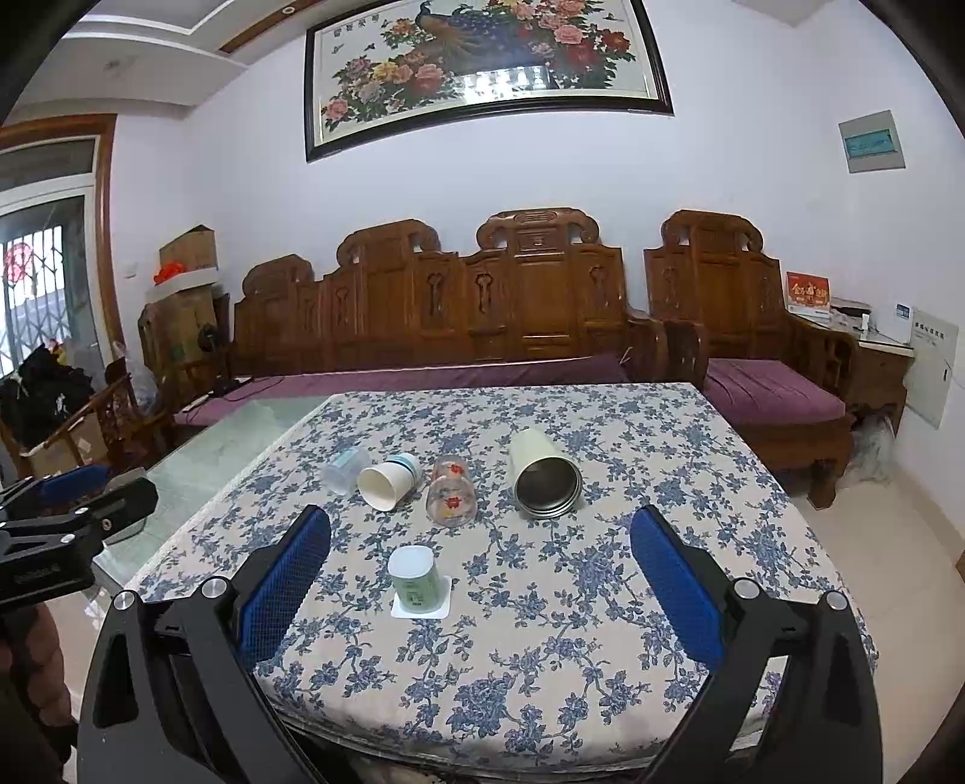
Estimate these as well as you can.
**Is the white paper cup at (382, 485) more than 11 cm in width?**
no

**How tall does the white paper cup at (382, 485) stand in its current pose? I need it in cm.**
~6.3 cm

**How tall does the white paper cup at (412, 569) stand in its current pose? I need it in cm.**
~6.1 cm

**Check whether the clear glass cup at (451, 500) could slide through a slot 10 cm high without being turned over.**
yes

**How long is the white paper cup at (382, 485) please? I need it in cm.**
~9.9 cm

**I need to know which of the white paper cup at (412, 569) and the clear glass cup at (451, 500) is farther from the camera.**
the clear glass cup

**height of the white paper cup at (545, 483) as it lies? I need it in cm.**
~9.0 cm

